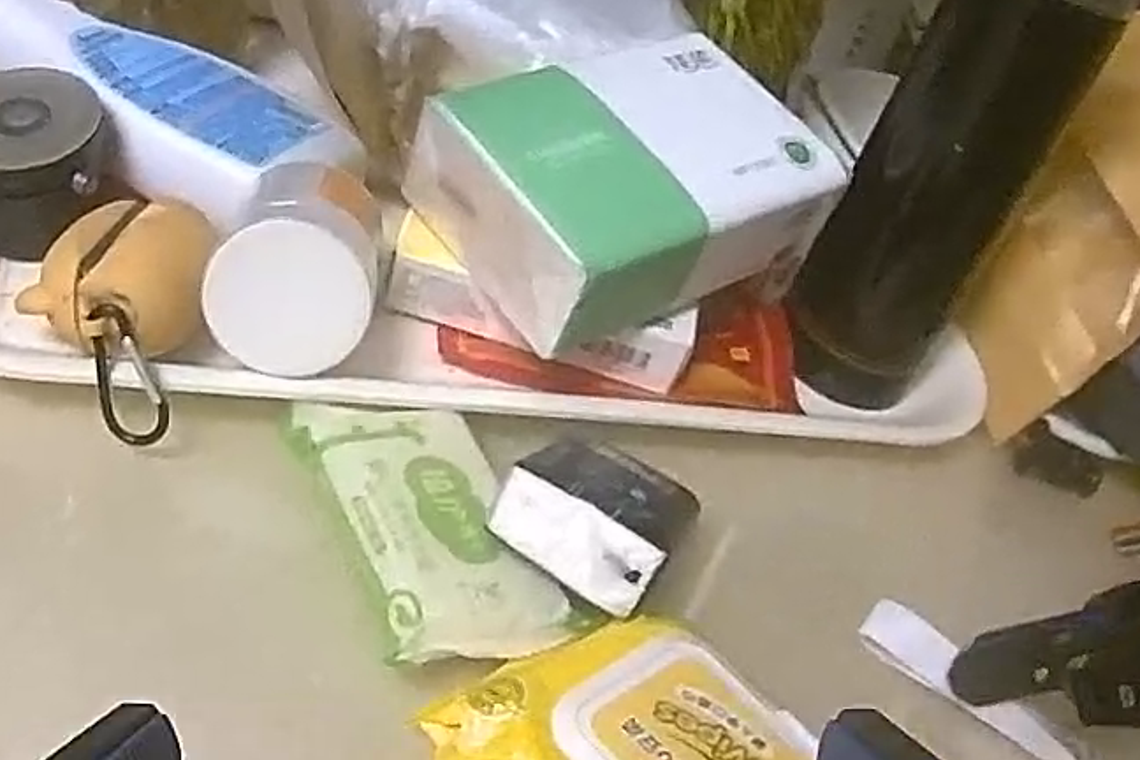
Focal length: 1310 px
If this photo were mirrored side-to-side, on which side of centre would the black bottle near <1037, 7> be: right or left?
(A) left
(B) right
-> A
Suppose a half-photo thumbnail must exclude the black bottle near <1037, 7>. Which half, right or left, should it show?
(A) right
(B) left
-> B
